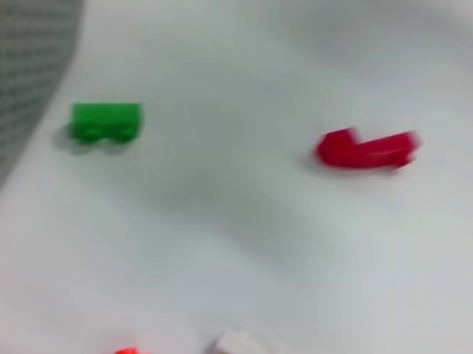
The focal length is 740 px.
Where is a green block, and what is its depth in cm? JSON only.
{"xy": [96, 121], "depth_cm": 32.9}
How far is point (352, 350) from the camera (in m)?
0.32
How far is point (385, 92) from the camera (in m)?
0.40
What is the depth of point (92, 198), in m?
0.33
